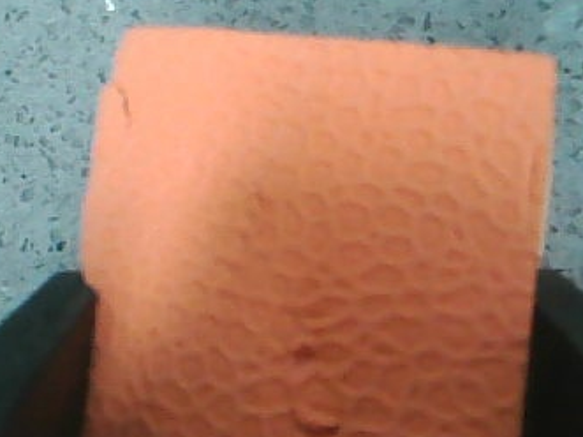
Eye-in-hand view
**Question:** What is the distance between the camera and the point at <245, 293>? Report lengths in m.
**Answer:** The depth of the point at <245, 293> is 0.103 metres.

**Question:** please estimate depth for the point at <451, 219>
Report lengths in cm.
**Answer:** The depth of the point at <451, 219> is 10.0 centimetres.

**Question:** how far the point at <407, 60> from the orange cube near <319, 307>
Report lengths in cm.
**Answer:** The real-world distance between the point at <407, 60> and the orange cube near <319, 307> is approximately 3.2 centimetres.

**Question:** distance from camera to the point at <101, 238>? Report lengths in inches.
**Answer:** In camera coordinates, the point at <101, 238> has a depth of 4.2 inches.

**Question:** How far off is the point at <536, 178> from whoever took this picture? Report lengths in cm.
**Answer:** The point at <536, 178> lies at roughly 9.9 centimetres from the camera.

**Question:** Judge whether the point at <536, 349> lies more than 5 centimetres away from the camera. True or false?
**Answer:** True

